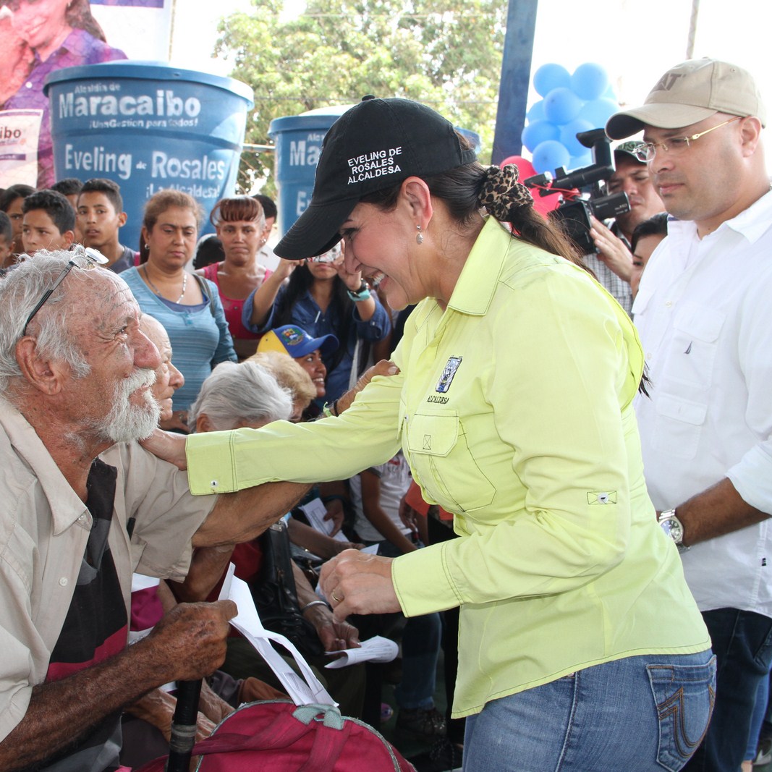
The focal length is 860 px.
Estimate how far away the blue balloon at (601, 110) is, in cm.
660.9
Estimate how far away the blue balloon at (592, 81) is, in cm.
663.7
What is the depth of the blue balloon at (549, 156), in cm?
638.7
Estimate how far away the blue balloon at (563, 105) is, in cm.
662.9
